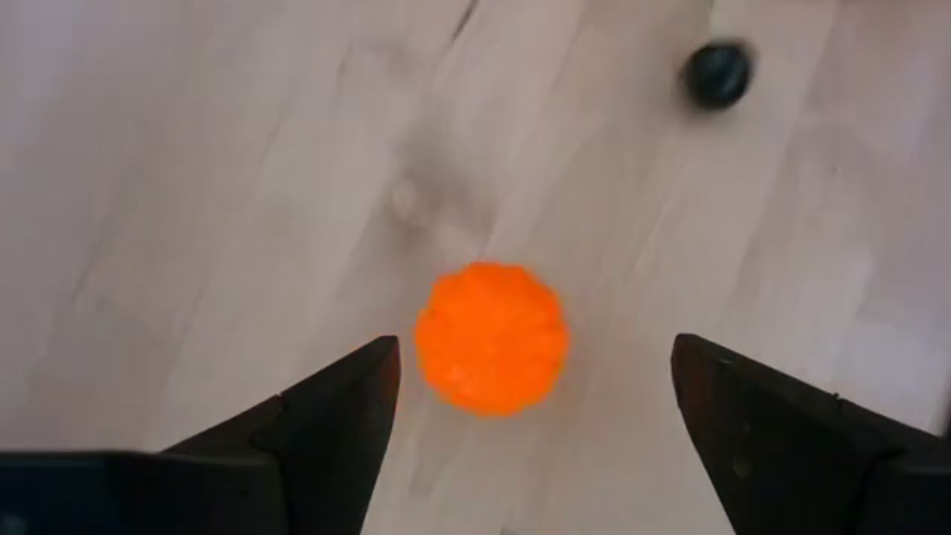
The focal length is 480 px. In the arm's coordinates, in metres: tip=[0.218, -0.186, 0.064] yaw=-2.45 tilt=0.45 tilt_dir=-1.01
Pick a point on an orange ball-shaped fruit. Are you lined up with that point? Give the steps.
Orange ball-shaped fruit: pixel (491, 335)
Where the gripper would land: (504, 346)
Gap right in the image ≈ -0.004 m
Gap up in the image ≈ 0.003 m
Image right, in the arm's axes = (cos(yaw), sin(yaw)) = (cos(-2.45), sin(-2.45)) = (-0.770, -0.638)
Image up, in the arm's axes = (-sin(yaw), cos(yaw)) = (0.638, -0.770)
Move = gap right × image right + gap up × image up = -0.004 × (-0.770, -0.638) + 0.003 × (0.638, -0.770) = (0.005, 0.000) m
Goal = tip + move = (0.218, -0.186) + (0.005, 0.000) = (0.223, -0.186) m
Length of the move = √(0.005² + 0.000²) = 0.005 m
Lined up (within 0.02 m)? 0.005 < 0.02, so yes
